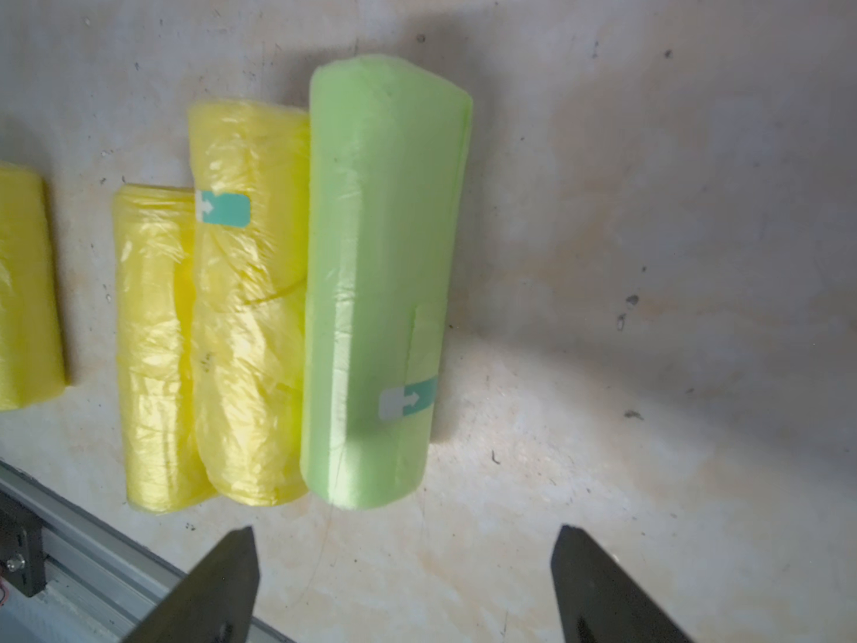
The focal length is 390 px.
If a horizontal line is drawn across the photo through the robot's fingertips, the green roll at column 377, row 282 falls above it.
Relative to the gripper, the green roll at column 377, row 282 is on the left.
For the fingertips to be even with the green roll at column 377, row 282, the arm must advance 4.2 centimetres.
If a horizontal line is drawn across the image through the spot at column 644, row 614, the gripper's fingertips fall above it.
